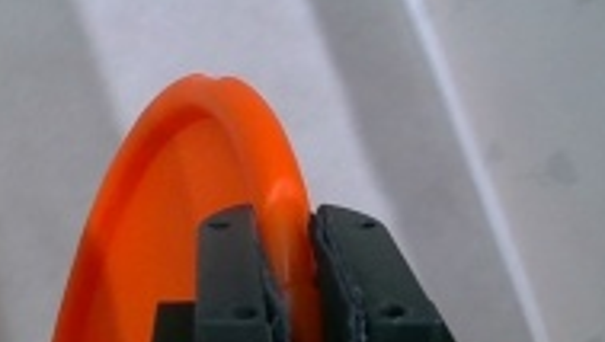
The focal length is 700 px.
**Question:** From this vantage point, how far off is the spot at <545, 17> (inches)?
**Answer:** about 13.4 inches

**Question:** Distance of the spot at <545, 17> relative to the spot at <548, 107> (inches)?
**Answer:** about 1.6 inches

**Question:** Which is more close to camera, the spot at <292, 103> or the spot at <88, 164>?
**Answer:** the spot at <88, 164>

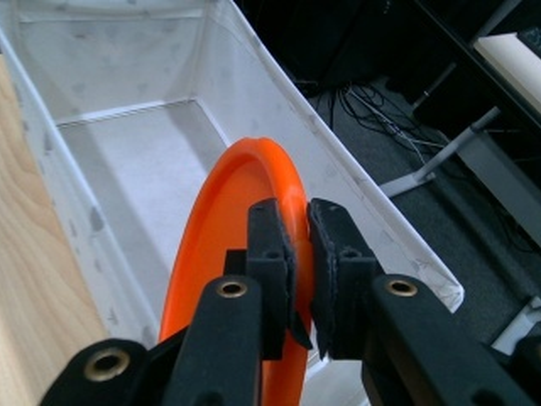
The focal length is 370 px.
**Question:** From this vantage point, how far off is the spot at <536, 76> (inches)?
**Answer:** about 41.9 inches

**Question:** Distance of the spot at <174, 224> relative to the spot at <536, 76> (inches)?
**Answer:** about 44.6 inches

**Question:** Which is more close to camera, the spot at <535, 329> or the spot at <452, 71>?
**Answer:** the spot at <535, 329>

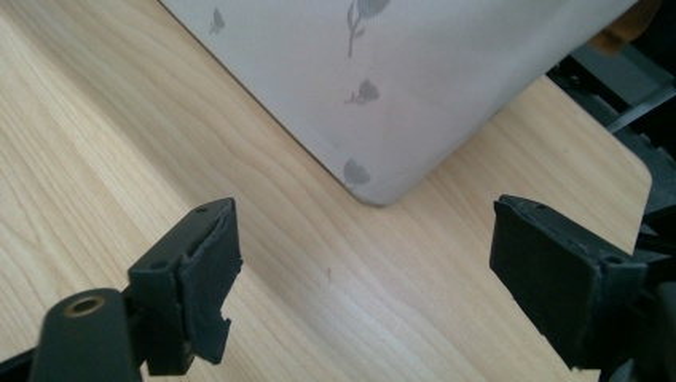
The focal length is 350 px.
**Question:** From this vantage point, how far off is the spot at <182, 276> (inches)?
**Answer:** about 2.6 inches

**Question:** Distance of the spot at <442, 327> relative to the spot at <329, 43> (inches)?
**Answer:** about 7.0 inches

**Question:** Which is more close to camera, the spot at <568, 296> or the spot at <471, 37>?
**Answer:** the spot at <568, 296>

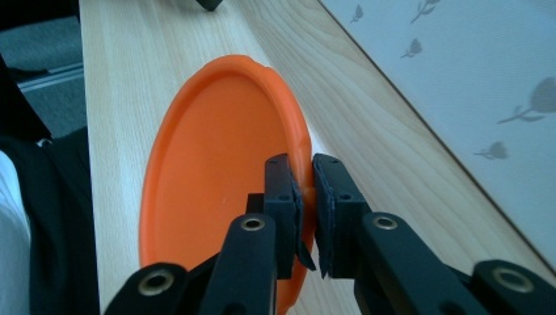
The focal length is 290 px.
**Question:** From this vantage point, how far off is the spot at <458, 55> (inches)?
**Answer:** about 7.3 inches

**Question:** Distance of the spot at <245, 235> relative to the spot at <458, 55> (inches)?
**Answer:** about 7.6 inches

**Question:** Which is more close to camera, the spot at <150, 251> or the spot at <245, 235>?
**Answer:** the spot at <245, 235>

